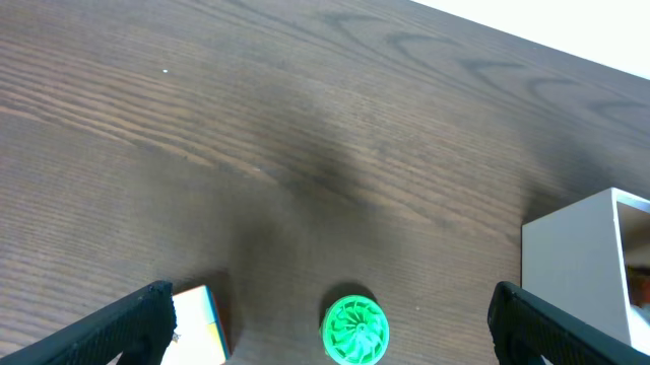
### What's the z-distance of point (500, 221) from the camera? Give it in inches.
13.8

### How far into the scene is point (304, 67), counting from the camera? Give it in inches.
15.3

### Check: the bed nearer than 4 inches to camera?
not in frame

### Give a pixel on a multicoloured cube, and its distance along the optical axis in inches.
(199, 323), 8.2 inches

